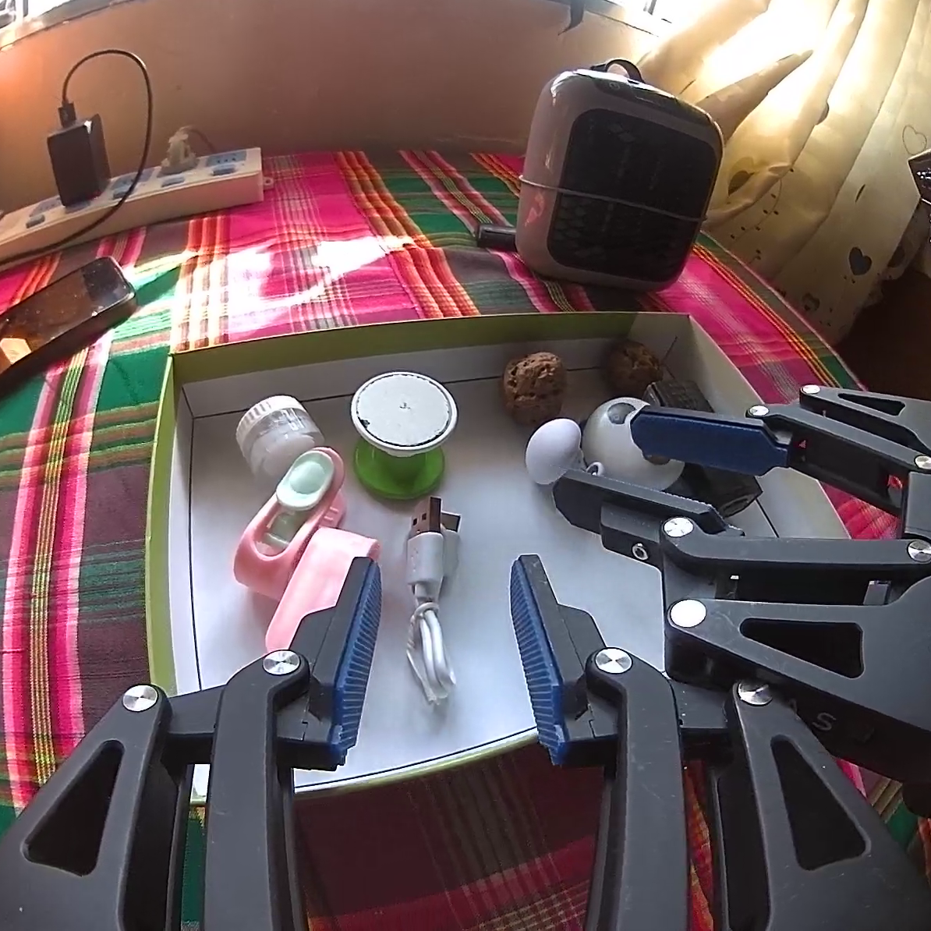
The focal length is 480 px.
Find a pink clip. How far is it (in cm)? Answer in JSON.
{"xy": [288, 518], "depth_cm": 13.6}
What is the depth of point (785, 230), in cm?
52.1
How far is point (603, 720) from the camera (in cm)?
6.7
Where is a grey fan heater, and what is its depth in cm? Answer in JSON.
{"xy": [620, 179], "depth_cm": 22.1}
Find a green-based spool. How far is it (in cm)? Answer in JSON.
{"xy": [403, 433], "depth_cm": 14.7}
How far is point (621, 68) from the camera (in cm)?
22.7
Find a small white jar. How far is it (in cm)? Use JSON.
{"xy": [277, 433], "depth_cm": 14.9}
